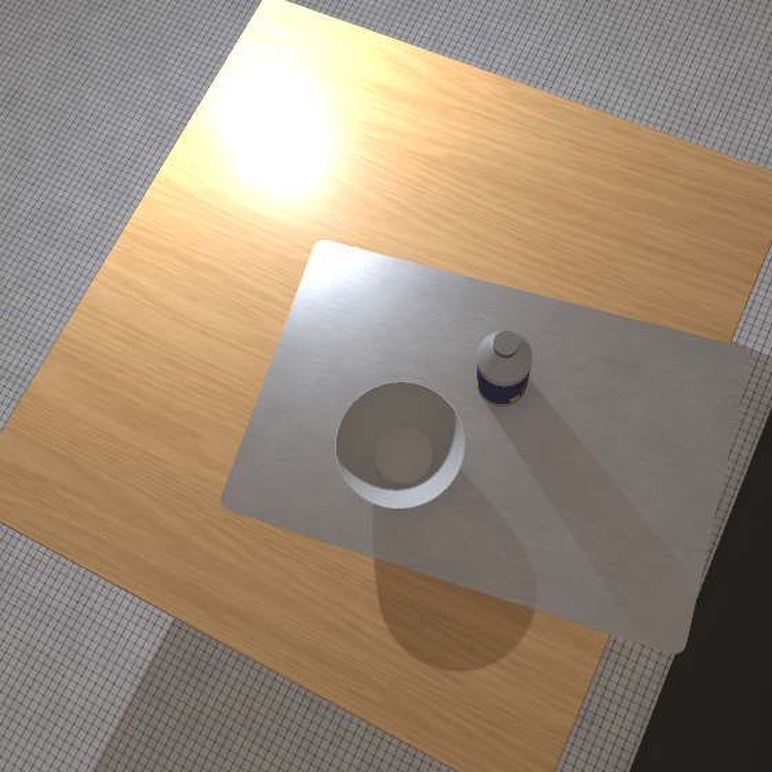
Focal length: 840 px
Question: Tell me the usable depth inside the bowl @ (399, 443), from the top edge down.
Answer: 6.9 cm

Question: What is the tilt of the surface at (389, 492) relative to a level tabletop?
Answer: 55 deg

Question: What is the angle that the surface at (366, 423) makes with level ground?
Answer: 55 deg

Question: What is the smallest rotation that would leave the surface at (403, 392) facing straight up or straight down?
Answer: 63 deg

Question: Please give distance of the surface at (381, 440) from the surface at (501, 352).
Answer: 23.7 cm

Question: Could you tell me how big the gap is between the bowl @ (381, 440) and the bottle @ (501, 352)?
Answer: 5.0 cm

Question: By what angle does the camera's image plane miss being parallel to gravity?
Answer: 73 deg

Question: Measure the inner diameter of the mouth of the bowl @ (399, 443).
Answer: 16.3 cm

